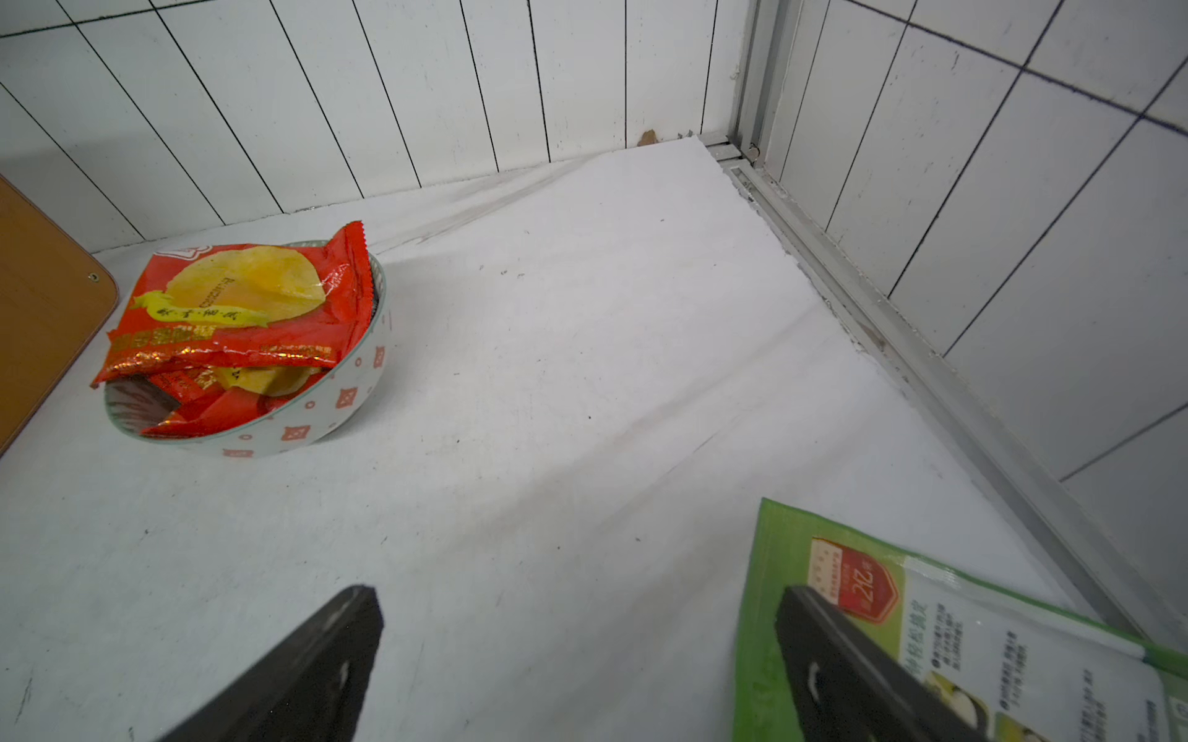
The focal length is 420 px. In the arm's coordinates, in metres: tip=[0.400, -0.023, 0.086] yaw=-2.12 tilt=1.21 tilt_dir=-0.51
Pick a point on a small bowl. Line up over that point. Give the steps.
Small bowl: pixel (138, 403)
Where the gripper would land: (597, 669)
Gap right in the image ≈ -0.169 m
Gap up in the image ≈ 0.069 m
Image right, in the arm's axes = (cos(yaw), sin(yaw)) = (cos(-2.12), sin(-2.12)) = (-0.522, -0.853)
Image up, in the arm's axes = (-sin(yaw), cos(yaw)) = (0.853, -0.522)
Move = gap right × image right + gap up × image up = -0.169 × (-0.522, -0.853) + 0.069 × (0.853, -0.522) = (0.147, 0.108) m
Goal = tip + move = (0.400, -0.023) + (0.147, 0.108) = (0.547, 0.085) m
Distance to move = √(0.147² + 0.108²) = 0.182 m
Lined up before the move (within 0.02 m)? 0.182 ≥ 0.02, so no
